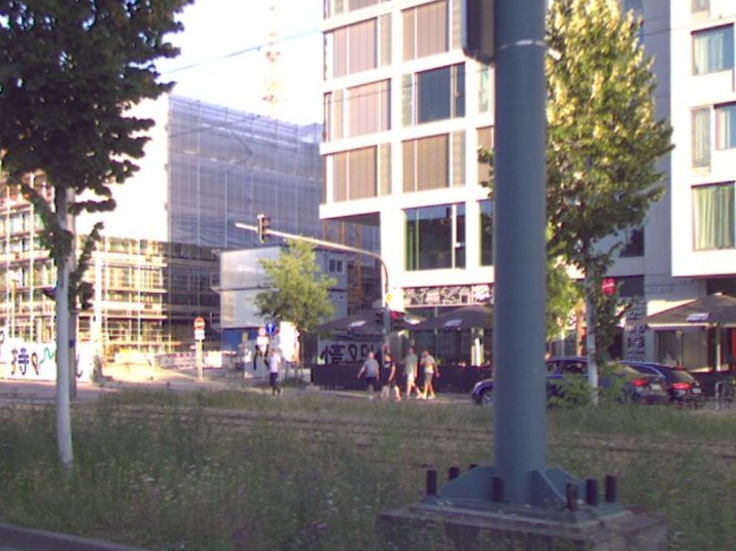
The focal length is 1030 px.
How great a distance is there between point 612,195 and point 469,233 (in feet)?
94.1

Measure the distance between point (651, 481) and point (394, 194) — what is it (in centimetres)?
4335

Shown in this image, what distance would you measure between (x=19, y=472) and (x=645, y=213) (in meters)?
12.5

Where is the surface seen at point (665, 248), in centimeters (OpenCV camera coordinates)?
(1166, -101, 4121)

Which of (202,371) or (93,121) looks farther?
(202,371)

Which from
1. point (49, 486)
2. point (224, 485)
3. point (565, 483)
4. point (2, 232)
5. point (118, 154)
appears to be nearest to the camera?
point (565, 483)

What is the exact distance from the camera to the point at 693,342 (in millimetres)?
40272

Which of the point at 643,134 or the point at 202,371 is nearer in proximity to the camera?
the point at 643,134

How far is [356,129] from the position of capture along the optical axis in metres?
51.6

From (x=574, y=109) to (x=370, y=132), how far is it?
33758 mm

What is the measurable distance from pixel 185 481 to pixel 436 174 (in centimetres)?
4029

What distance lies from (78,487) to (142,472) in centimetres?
57

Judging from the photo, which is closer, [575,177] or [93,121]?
[93,121]

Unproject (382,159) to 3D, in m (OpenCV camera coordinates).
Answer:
(0.67, -5.44, 50.43)

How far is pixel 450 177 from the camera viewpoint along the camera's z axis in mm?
47881

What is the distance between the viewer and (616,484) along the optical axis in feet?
23.1

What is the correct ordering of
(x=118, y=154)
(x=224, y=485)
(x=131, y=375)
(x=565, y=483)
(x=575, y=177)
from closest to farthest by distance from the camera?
(x=565, y=483) → (x=224, y=485) → (x=118, y=154) → (x=575, y=177) → (x=131, y=375)

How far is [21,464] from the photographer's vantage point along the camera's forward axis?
8773 millimetres

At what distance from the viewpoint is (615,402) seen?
1823 centimetres

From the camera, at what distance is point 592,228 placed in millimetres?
18246

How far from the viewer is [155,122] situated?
33.0 feet

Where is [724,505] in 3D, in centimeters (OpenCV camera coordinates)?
(243, 153, 709)

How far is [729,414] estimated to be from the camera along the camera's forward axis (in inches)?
664
